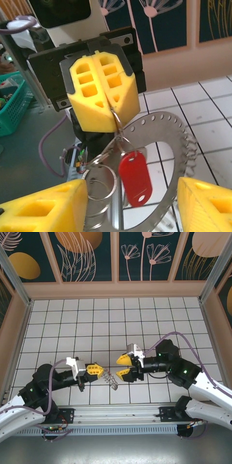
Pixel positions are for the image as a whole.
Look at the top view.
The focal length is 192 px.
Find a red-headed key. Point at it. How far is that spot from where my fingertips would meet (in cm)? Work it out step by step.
Where the fingertips would meet: at (131, 188), depth ≈ 9.3 cm
Red-headed key: at (136, 177), depth ≈ 12.6 cm
Ahead = object depth - fingertip depth = 12.6 - 9.3 = 3.3 cm
Right of the fingertips ≈ 0.4 cm
Down from the fingertips ≈ 0.5 cm
Distance = √(ahead² + right² + down²) = √(3.3² + 0.4² + 0.5²) = 3.4 cm
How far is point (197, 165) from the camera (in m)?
0.43
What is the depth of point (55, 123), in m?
0.66
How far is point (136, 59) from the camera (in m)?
0.19
